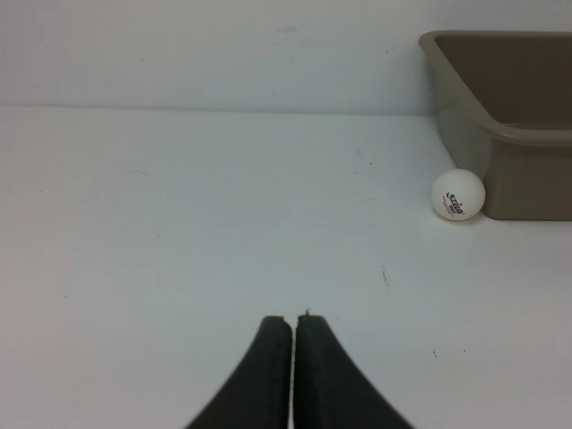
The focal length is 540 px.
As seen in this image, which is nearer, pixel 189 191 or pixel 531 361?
pixel 531 361

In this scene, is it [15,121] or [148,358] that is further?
[15,121]

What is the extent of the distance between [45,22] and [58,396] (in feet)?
1.30

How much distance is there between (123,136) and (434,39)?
317 mm

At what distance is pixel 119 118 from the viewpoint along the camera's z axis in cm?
56.6

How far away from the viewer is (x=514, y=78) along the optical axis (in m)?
0.53

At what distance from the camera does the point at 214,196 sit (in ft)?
1.49

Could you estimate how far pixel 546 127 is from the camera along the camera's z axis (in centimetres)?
55.7

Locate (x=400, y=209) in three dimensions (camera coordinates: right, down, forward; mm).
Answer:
(94, -4, 446)

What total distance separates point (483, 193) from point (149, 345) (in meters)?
0.27

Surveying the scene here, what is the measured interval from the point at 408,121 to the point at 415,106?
0.02 metres

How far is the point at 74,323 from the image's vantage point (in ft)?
1.08

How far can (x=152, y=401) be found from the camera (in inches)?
11.28

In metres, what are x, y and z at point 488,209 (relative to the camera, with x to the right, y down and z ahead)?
(0.162, -0.004, 0.433)

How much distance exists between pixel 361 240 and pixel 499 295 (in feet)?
0.34

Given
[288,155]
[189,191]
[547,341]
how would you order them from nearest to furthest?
[547,341] < [189,191] < [288,155]

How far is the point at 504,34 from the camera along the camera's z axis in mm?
517

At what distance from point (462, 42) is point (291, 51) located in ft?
0.54

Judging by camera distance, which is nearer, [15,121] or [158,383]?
[158,383]

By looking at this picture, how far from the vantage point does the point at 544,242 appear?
415mm

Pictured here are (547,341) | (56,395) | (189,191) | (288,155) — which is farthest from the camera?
(288,155)

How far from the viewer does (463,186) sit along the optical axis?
1.355ft

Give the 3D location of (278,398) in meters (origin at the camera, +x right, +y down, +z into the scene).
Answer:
(-0.001, 0.028, 0.081)
